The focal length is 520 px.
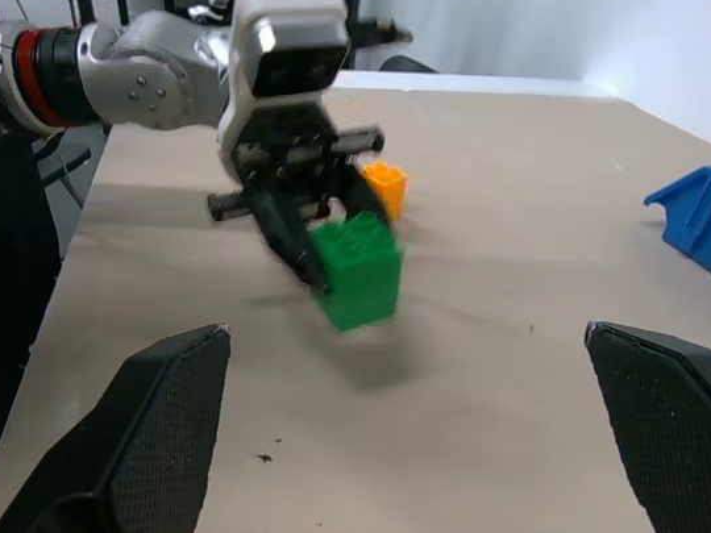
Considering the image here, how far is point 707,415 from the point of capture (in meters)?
0.067

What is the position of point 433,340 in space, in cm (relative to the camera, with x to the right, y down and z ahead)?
(4.7, 4.4, 31.2)

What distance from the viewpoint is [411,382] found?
0.920 feet

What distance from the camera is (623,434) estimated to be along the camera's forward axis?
8.9 centimetres

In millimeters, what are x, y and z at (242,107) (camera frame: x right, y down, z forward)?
(-55, -77, 255)

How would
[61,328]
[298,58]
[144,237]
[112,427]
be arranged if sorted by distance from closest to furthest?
[112,427]
[298,58]
[61,328]
[144,237]

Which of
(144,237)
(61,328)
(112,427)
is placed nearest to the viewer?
(112,427)

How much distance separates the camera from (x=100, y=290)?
0.320 metres

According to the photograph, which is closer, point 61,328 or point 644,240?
point 61,328

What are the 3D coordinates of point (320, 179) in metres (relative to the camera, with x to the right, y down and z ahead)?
(-0.020, -0.050, 0.306)

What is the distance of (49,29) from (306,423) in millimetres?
281

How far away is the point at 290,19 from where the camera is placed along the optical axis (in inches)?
8.85

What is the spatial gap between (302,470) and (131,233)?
0.234 metres

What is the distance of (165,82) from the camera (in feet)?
1.004

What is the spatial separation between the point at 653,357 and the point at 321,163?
24.0 cm

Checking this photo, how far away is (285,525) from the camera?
0.675ft

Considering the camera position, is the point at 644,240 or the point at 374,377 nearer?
the point at 374,377

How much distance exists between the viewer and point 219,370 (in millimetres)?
95

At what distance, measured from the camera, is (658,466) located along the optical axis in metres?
0.078

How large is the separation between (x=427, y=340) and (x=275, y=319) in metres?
0.091

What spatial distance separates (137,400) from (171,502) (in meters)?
0.016

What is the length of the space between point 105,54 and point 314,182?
14.2 cm

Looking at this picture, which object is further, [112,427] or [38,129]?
[38,129]
